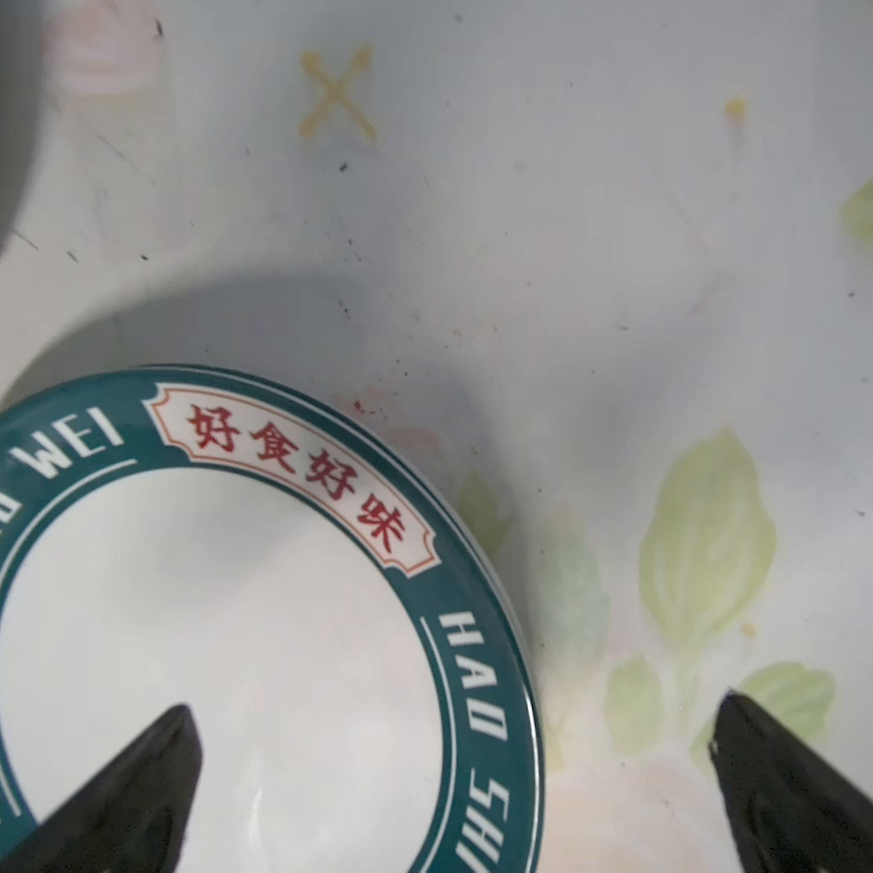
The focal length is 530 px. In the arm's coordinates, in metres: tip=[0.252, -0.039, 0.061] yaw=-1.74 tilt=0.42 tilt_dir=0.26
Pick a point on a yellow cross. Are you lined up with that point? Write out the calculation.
Yellow cross: pixel (310, 58)
Where the gripper would land: (467, 650)
Gap right in the image ≈ -0.043 m
Gap up in the image ≈ 0.135 m
Image right, in the arm's axes = (cos(yaw), sin(yaw)) = (cos(-1.74), sin(-1.74)) = (-0.168, -0.986)
Image up, in the arm's axes = (-sin(yaw), cos(yaw)) = (0.986, -0.168)
Move = gap right × image right + gap up × image up = -0.043 × (-0.168, -0.986) + 0.135 × (0.986, -0.168) = (0.140, 0.020) m
Goal = tip + move = (0.252, -0.039) + (0.140, 0.020) = (0.392, -0.019) m
Length of the move = √(0.140² + 0.020²) = 0.141 m
Lined up (within 0.02 m)? 0.141 ≥ 0.02, so no
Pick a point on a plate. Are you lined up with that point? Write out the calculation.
Plate: pixel (170, 539)
Where the gripper would land: (467, 650)
Gap right in the image ≈ -0.089 m
Gap up in the image ≈ 0.015 m
Image right, in the arm's axes = (cos(yaw), sin(yaw)) = (cos(-1.74), sin(-1.74)) = (-0.168, -0.986)
Image up, in the arm's axes = (-sin(yaw), cos(yaw)) = (0.986, -0.168)
Move = gap right × image right + gap up × image up = -0.089 × (-0.168, -0.986) + 0.015 × (0.986, -0.168) = (0.030, 0.085) m
Goal = tip + move = (0.252, -0.039) + (0.030, 0.085) = (0.282, 0.046) m
Length of the move = √(0.030² + 0.085²) = 0.090 m
Lined up (within 0.02 m)? 0.090 ≥ 0.02, so no
